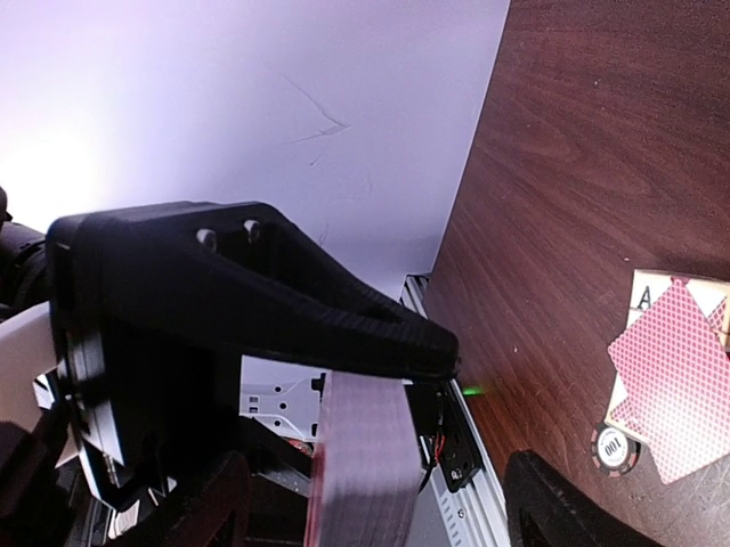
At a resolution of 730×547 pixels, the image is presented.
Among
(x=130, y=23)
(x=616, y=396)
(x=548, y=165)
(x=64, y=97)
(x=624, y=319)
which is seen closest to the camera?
(x=616, y=396)

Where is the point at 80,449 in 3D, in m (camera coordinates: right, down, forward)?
(-0.091, 0.056, 0.088)

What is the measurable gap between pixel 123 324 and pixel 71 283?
0.061 ft

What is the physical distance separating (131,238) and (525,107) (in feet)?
1.15

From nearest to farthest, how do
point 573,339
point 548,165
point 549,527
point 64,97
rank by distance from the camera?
point 549,527
point 573,339
point 548,165
point 64,97

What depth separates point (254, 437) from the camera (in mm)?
139

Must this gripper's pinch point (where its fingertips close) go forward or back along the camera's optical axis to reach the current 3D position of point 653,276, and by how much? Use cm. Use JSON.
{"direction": "forward", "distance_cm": 7.7}

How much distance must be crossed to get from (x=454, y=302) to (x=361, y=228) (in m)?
0.17

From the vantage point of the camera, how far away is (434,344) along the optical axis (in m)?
0.08

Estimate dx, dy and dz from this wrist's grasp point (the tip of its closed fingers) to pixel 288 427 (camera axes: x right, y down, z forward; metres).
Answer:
(-0.081, 0.097, 0.255)

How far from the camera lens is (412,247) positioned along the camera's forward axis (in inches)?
22.00

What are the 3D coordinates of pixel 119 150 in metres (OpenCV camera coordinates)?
(-0.331, -0.158, 0.419)

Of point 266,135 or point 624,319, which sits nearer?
point 624,319

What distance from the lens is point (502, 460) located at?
1.014 ft

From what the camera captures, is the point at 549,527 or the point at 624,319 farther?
the point at 624,319

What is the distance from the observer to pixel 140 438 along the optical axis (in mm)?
87

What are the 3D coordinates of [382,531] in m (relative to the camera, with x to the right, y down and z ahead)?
(0.002, 0.041, 0.051)

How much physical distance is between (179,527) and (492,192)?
0.38 metres

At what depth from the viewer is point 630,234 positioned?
0.21 m

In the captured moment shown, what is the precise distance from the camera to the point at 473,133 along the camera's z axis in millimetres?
418

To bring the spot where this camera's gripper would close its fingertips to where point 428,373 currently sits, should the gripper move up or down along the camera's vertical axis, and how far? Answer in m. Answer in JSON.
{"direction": "up", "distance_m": 0.032}

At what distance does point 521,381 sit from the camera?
11.95 inches

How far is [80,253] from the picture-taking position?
7.0cm

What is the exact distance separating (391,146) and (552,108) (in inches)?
8.72

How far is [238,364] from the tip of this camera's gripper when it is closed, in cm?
7.4

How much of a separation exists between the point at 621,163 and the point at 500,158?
0.16 meters

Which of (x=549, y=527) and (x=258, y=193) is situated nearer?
(x=549, y=527)
